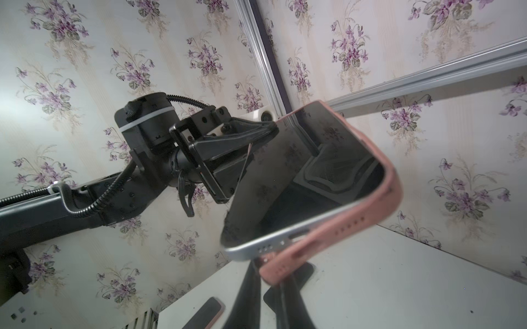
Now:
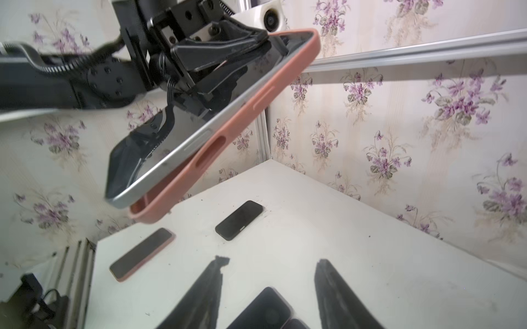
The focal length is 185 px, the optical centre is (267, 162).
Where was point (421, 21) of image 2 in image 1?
[466, 26]
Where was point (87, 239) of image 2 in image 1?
[151, 309]
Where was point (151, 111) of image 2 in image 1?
hidden
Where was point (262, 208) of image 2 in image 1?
[313, 268]
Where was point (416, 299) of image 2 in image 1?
out of view
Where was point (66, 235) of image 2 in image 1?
[135, 307]
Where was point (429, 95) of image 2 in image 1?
[511, 106]
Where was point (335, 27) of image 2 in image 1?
[356, 59]
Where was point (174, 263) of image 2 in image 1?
out of view
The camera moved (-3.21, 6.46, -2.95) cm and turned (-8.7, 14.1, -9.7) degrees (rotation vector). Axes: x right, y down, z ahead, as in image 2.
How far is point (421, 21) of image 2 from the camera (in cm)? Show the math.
Same point in image 1: (466, 26)
Lens distortion: small, but non-square pixels can throw off triangulation
Estimated depth ≈ 39.5 cm
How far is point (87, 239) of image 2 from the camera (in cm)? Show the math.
Same point in image 1: (151, 309)
Lens distortion: small, but non-square pixels can throw off triangulation
Estimated depth ≈ 60.5 cm
